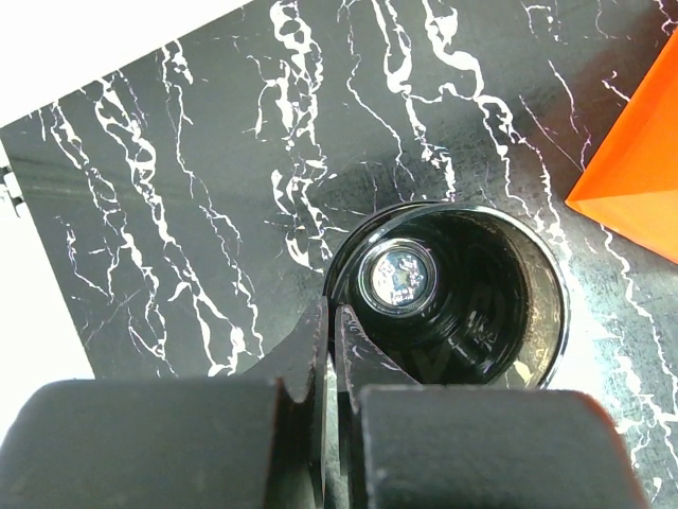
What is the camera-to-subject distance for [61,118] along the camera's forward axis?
1.137ft

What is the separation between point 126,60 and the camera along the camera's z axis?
333 mm

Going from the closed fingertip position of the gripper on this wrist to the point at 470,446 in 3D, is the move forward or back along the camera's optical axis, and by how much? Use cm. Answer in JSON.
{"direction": "back", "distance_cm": 11.3}

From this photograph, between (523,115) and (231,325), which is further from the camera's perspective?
(231,325)

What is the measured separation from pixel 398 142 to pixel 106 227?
25.4 centimetres

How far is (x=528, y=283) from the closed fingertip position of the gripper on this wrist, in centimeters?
8.1

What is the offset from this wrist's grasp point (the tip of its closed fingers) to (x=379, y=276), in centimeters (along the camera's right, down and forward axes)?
(2.4, -0.9, 7.9)

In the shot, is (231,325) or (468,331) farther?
(231,325)

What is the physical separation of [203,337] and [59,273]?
0.144 m

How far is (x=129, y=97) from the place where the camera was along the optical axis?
0.336 metres

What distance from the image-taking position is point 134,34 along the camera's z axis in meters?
0.330

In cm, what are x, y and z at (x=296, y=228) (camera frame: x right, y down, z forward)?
(-3.5, -2.3, 32.5)

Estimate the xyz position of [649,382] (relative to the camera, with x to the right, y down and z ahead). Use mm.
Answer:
(223, 89, 295)

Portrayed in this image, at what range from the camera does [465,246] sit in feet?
0.627

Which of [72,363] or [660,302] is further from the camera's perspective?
[72,363]

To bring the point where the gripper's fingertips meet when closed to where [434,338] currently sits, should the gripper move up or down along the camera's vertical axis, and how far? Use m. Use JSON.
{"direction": "down", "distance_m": 0.022}

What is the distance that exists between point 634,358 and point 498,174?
0.166 meters

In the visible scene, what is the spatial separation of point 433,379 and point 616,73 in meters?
0.305

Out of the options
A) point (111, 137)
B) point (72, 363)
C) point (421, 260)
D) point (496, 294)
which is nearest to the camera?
point (496, 294)

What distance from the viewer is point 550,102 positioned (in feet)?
0.948

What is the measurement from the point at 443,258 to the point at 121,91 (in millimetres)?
298

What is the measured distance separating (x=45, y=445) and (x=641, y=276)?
351mm

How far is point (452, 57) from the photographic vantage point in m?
0.296

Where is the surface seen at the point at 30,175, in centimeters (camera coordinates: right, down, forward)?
(-27.1, -7.2, 35.6)

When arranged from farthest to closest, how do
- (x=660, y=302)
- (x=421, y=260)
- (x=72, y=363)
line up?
1. (x=72, y=363)
2. (x=660, y=302)
3. (x=421, y=260)

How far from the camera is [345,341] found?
106mm

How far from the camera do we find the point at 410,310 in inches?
8.92
